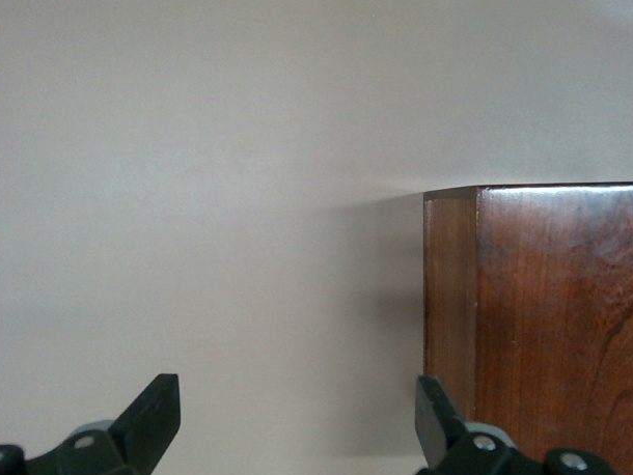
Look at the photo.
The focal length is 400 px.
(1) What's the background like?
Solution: The background is a plain, pale grey-beige surface that looks like a wall.
(2) Which one's nearer, pixel (x=398, y=448) or pixel (x=461, y=400)?
Solution: Pixel (x=461, y=400).
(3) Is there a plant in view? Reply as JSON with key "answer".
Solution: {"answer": "no"}
(4) Need to know how much deeper pixel (x=502, y=56) is than the box @ (x=549, y=323).
Solution: 18.7 cm.
(5) Need to know if pixel (x=358, y=385) is further from the camera than pixel (x=438, y=429). Write 1 for yes and 0 for no.
Solution: 1
(6) Compute the depth of pixel (x=333, y=148) in camera coordinates.
Solution: 58.7 cm.
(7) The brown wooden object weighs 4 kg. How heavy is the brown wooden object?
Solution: The brown wooden object weighs 4 kg.
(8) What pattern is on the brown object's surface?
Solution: Wood grain
